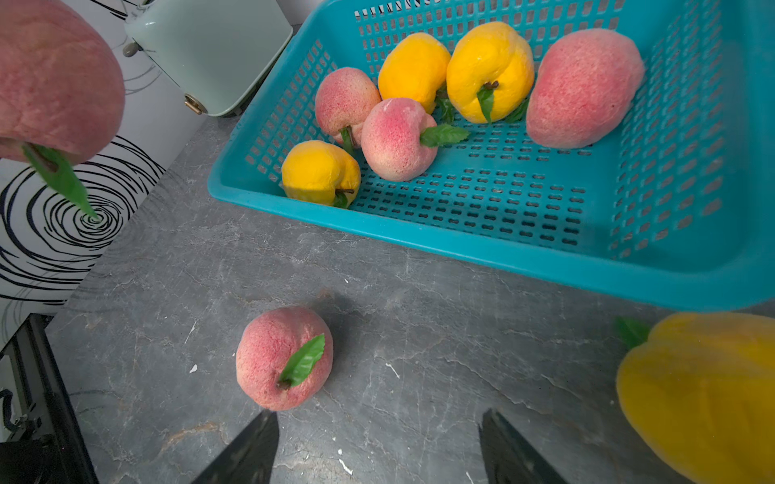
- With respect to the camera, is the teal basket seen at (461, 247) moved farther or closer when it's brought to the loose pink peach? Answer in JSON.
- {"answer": "farther"}
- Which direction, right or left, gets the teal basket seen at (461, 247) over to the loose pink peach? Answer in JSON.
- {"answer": "left"}
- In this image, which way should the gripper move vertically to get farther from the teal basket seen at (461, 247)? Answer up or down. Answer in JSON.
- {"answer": "down"}
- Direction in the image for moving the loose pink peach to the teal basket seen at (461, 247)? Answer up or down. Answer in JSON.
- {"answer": "up"}
